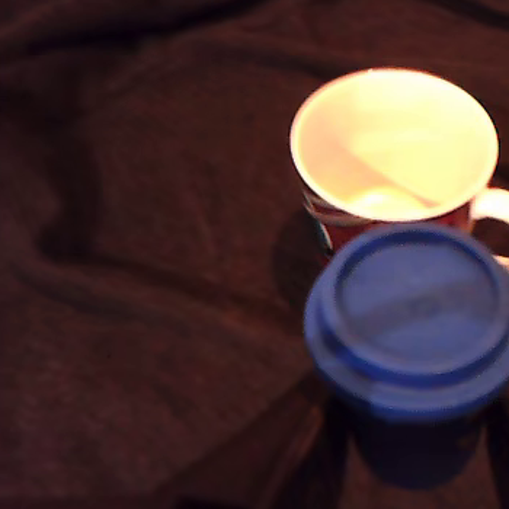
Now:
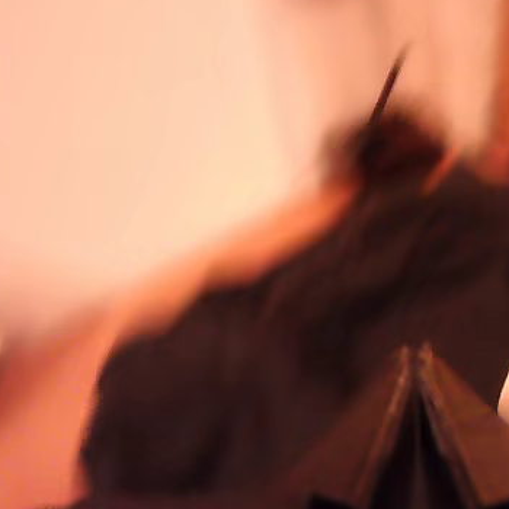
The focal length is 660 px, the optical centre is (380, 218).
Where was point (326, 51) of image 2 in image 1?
out of view
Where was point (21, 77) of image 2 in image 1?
out of view
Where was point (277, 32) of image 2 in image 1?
out of view
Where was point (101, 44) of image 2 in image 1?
out of view
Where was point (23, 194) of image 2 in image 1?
out of view
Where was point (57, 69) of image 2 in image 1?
out of view
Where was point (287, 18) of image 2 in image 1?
out of view
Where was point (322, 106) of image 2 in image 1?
out of view
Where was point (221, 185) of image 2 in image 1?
out of view
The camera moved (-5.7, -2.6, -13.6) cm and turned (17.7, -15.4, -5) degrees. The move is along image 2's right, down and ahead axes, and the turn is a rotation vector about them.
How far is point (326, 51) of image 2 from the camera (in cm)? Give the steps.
Same point in image 1: out of view, so can't triangulate
Depth ≈ 78.6 cm
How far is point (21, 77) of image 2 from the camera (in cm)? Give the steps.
Same point in image 1: out of view, so can't triangulate
Depth ≈ 59.4 cm
